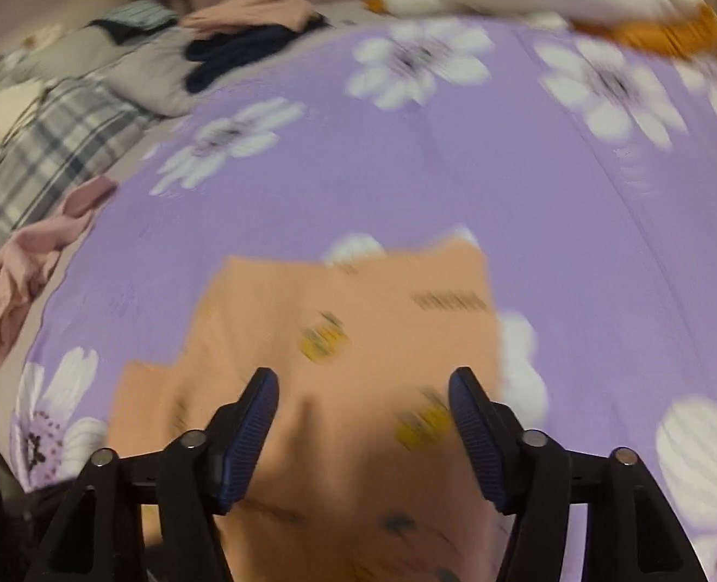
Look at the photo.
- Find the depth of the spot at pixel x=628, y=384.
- 5.0 in
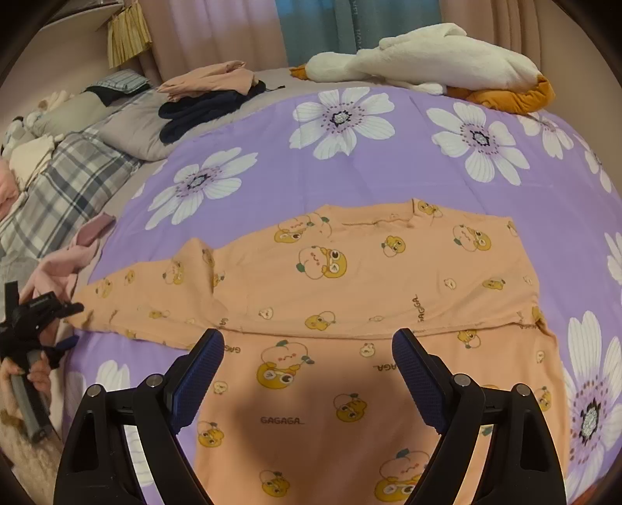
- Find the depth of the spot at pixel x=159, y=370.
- 7.8 in
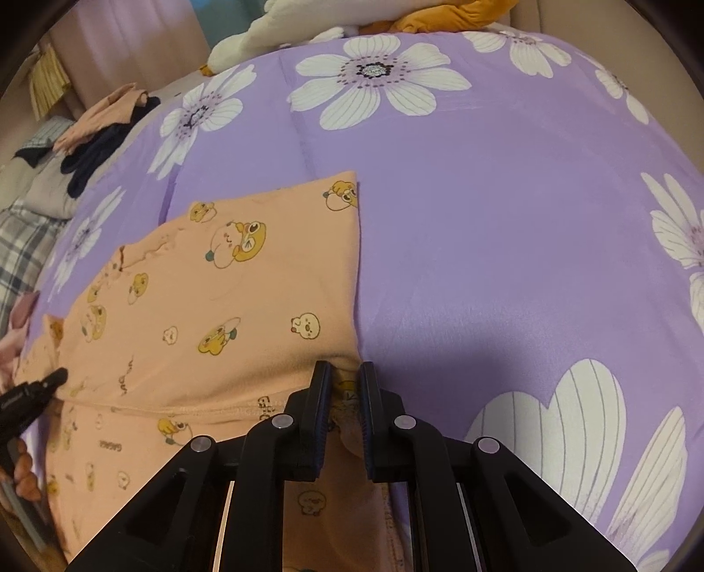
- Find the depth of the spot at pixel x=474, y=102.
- 8.2 in
